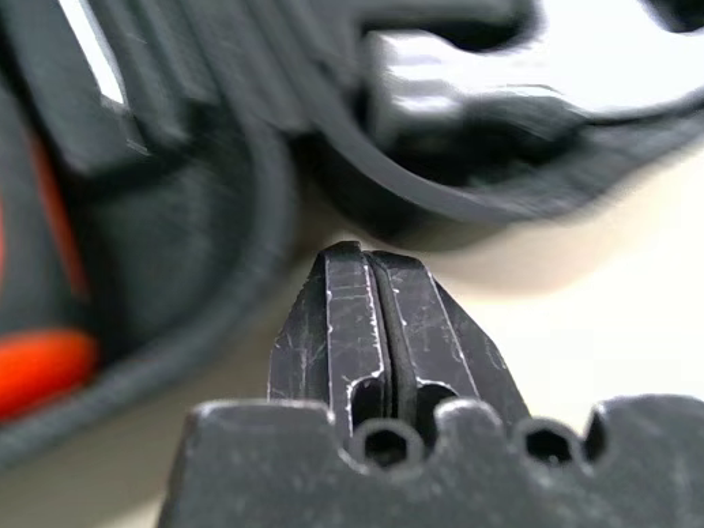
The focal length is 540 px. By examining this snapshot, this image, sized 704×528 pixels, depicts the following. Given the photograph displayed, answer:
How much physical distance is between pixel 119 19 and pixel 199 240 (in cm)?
4.6

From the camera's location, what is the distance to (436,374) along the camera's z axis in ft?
0.208

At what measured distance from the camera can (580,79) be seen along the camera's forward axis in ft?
0.344

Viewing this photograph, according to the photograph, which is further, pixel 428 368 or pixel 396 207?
pixel 396 207

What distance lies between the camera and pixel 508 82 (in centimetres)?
10.1

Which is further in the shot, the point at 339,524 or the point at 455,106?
the point at 455,106

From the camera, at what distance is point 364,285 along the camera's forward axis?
0.260ft

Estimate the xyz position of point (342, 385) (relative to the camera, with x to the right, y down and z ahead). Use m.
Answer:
(-0.001, 0.014, 0.062)

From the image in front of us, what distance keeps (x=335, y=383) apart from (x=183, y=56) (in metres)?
0.070

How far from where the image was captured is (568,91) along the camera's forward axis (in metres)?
0.103

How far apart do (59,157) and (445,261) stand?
78mm

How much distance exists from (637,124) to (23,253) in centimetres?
11.6

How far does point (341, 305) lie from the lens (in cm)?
7.4

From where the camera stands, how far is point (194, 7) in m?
0.097

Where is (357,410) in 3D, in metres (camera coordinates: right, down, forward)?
(0.001, 0.017, 0.063)

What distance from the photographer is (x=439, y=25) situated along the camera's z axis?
0.354 ft

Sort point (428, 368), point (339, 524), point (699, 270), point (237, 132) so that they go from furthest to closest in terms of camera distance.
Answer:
point (699, 270)
point (237, 132)
point (428, 368)
point (339, 524)

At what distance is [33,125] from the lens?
93 millimetres

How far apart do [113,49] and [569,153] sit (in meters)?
0.090

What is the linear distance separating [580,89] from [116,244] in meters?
0.095

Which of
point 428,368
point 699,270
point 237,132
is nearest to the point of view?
point 428,368

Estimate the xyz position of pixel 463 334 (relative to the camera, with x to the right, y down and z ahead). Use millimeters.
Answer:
(15, 9, 73)

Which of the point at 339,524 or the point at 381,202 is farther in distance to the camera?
the point at 381,202
